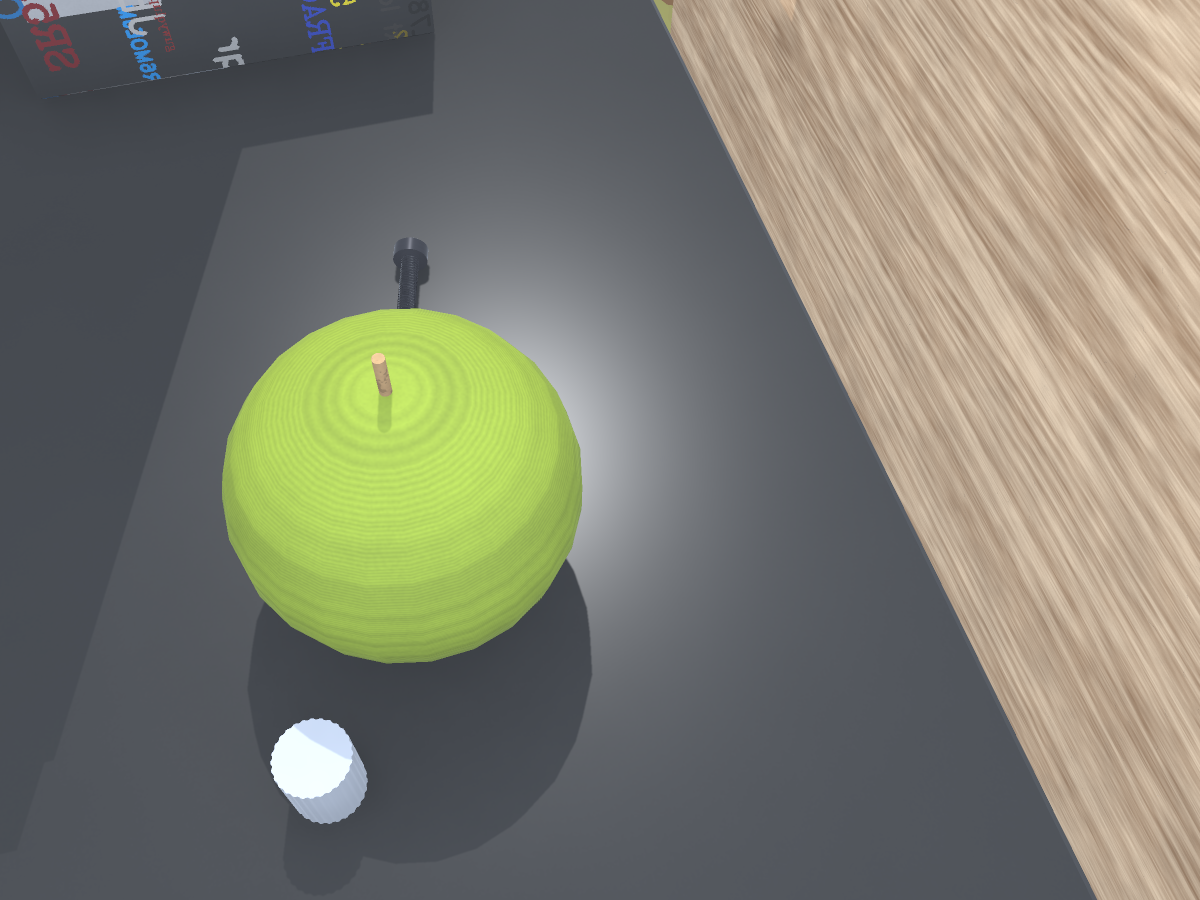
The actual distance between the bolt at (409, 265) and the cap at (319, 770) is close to 14.4cm.
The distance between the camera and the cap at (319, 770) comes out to 21.8cm.
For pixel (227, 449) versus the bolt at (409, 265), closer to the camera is pixel (227, 449).
